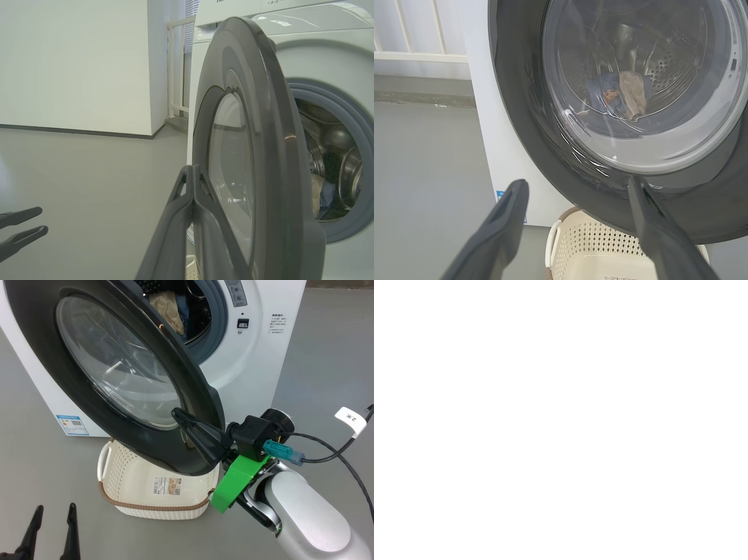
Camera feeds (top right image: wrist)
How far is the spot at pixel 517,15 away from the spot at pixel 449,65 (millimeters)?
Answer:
roughly 953 mm
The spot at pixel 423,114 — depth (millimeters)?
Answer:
Its depth is about 1155 mm.
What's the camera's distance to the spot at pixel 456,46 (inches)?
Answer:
Estimated at 43.4 in.
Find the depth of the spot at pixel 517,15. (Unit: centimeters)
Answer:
Roughly 35.9 cm from the viewpoint.
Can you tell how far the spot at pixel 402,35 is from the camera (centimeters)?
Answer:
It's about 110.6 cm away.
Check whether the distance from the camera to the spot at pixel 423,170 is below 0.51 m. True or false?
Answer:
False
